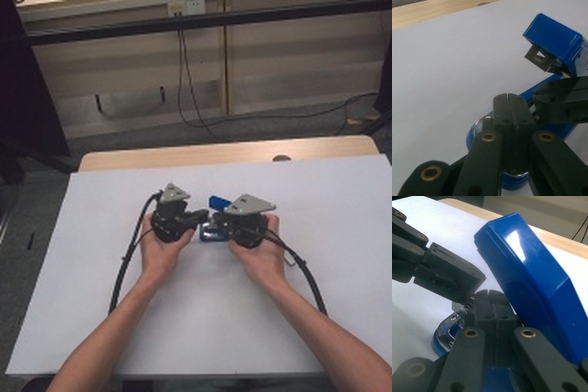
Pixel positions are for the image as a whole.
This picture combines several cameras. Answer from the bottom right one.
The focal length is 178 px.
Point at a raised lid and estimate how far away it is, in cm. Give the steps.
Location: (534, 282)
Opposite edges: (515, 309), (568, 276)
Size in the image = √((568 - 515)² + (309 - 276)²) = 62 px
Real size ≈ 2.5 cm
Depth = focal length × real size / size in the image = 178 × 2.5 / 62 = 7.2 cm
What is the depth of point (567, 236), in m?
1.213
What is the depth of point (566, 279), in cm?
7.2
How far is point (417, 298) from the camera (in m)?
0.178
